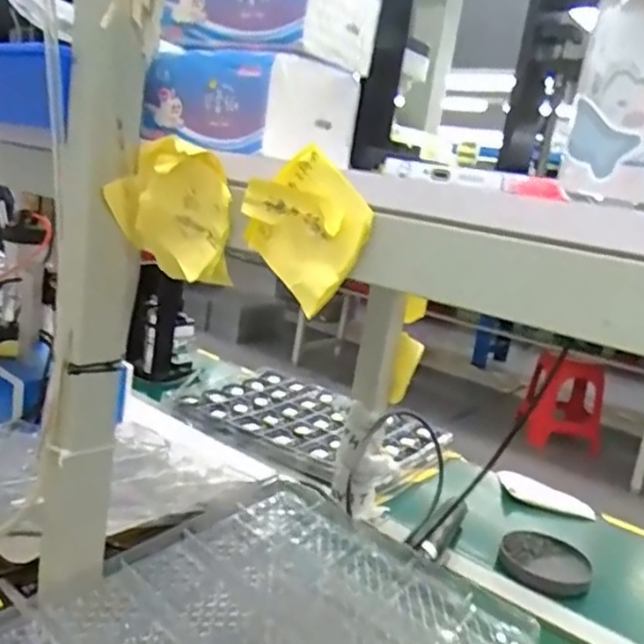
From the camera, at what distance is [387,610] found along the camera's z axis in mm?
581

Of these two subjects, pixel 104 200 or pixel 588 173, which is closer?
pixel 588 173

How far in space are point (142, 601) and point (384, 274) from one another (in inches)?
13.42

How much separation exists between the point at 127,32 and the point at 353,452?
0.592 metres

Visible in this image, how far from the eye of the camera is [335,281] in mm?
387

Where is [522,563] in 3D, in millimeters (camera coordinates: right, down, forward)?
(250, 302, 840)

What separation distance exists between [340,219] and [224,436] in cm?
77.6

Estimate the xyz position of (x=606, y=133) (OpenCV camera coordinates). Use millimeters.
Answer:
(134, -89, 314)

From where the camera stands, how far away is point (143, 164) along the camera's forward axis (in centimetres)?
46.8

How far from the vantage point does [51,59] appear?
17.92 inches

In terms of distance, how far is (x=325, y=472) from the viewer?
3.270 feet

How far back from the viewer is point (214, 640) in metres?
0.519

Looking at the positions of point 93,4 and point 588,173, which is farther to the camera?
point 93,4

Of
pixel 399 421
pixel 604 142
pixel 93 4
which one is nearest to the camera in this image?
pixel 604 142

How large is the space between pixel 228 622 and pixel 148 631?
6.4 centimetres

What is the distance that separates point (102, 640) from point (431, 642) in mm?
260

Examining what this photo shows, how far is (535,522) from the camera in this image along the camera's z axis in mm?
1035

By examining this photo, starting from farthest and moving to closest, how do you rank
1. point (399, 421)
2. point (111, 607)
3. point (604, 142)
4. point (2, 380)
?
1. point (399, 421)
2. point (2, 380)
3. point (111, 607)
4. point (604, 142)

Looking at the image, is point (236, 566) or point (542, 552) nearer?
point (236, 566)

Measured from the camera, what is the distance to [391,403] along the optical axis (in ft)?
2.910

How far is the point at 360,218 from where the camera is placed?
1.213ft

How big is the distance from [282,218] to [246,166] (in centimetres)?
6.4

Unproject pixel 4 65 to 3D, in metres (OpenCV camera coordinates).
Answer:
(-0.247, -0.200, 0.513)
